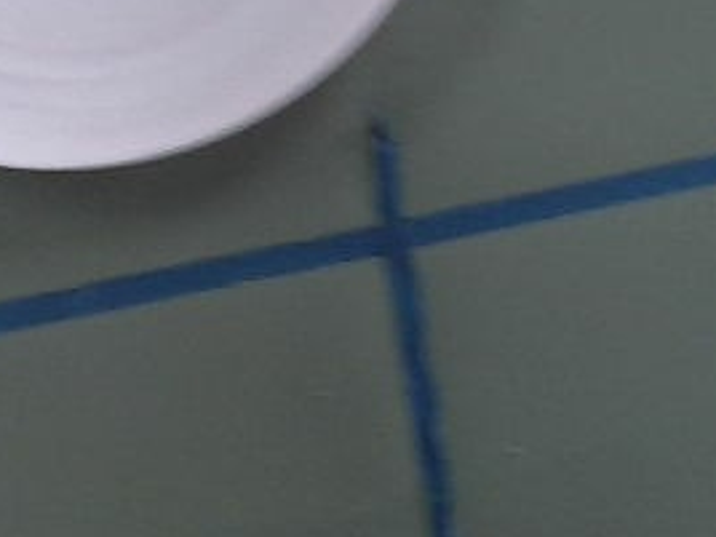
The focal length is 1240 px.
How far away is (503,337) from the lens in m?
0.407

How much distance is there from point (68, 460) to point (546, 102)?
0.636 ft

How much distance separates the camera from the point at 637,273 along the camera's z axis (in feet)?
1.346

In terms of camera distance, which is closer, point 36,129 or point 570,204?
point 36,129

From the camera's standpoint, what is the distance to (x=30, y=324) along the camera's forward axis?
0.398 meters

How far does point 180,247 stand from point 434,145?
0.089m

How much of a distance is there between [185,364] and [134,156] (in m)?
0.070

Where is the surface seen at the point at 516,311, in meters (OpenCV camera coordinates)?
(0.052, 0.014, 0.407)

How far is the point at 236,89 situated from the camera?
39.0 centimetres

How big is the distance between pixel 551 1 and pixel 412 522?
0.177 metres

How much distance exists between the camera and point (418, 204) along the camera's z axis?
40.6 cm

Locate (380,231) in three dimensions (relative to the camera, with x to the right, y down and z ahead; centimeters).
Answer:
(0.7, -1.2, 40.5)

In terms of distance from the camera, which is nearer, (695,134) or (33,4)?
(33,4)

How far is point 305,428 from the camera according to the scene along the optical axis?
40.4 centimetres

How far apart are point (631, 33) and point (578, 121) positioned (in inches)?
1.38

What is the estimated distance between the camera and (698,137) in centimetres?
41.4

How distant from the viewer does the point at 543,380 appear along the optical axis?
0.407m

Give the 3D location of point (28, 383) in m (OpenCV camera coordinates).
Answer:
(-0.106, 0.037, 0.398)

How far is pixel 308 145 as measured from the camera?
0.404 meters

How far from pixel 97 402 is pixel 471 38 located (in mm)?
170

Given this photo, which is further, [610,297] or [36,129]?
[610,297]
